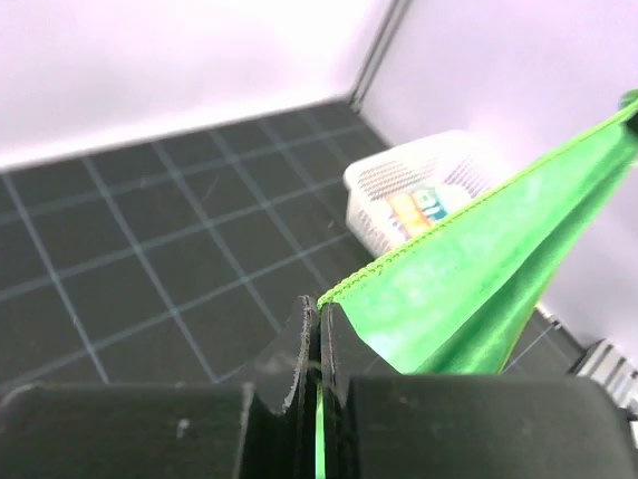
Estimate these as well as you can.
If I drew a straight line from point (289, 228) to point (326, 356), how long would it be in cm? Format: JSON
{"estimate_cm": 62.7}
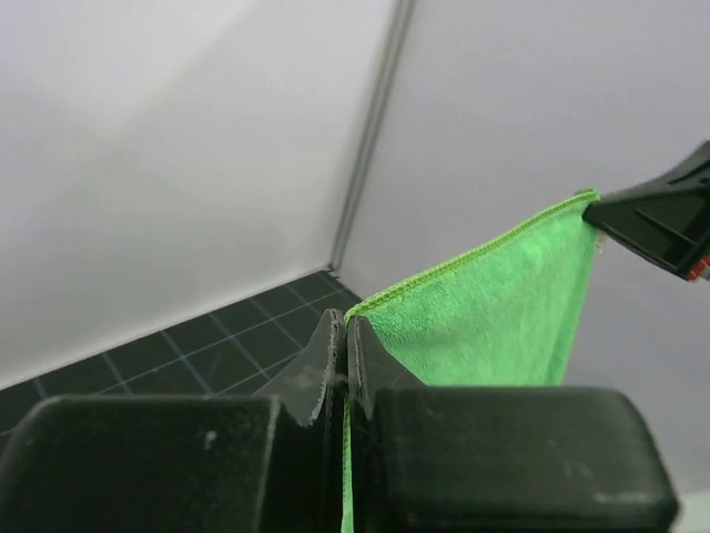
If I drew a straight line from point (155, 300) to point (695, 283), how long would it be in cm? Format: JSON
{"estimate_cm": 94.4}
